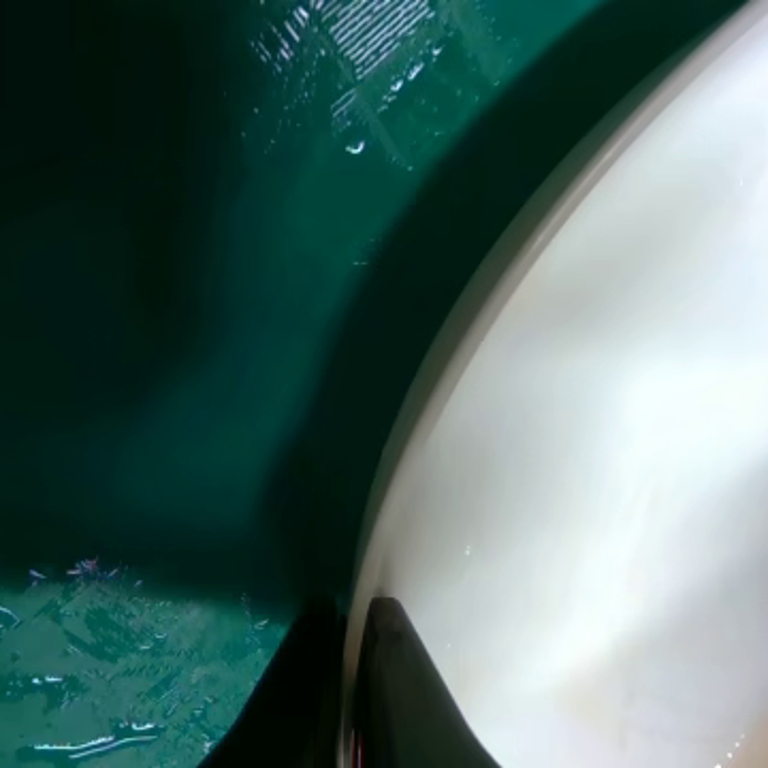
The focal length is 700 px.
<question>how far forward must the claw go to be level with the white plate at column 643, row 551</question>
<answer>Roughly 0.016 m ahead of the tips.</answer>
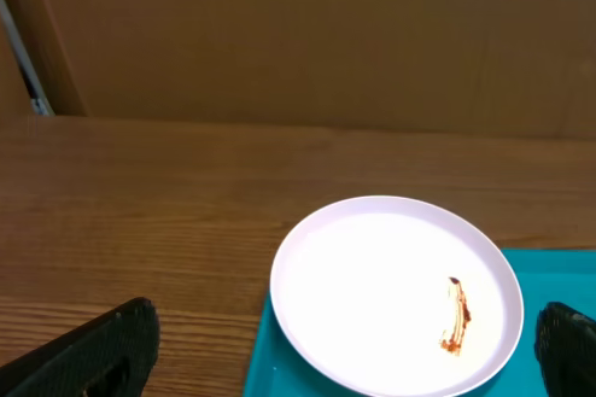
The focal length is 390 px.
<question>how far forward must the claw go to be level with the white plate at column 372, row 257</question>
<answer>Roughly 0.203 m ahead of the tips.</answer>
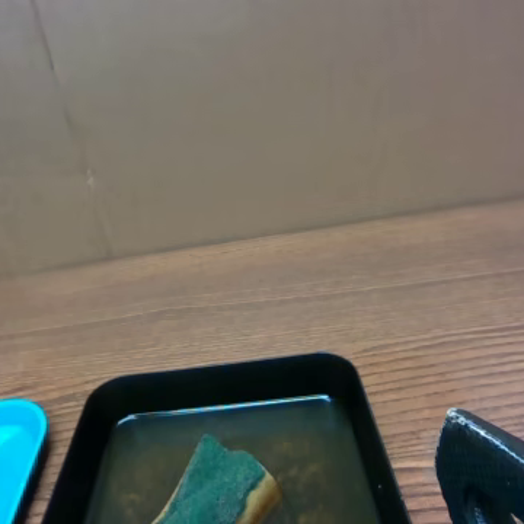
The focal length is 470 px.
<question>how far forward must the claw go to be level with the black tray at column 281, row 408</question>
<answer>Roughly 0.196 m ahead of the tips.</answer>
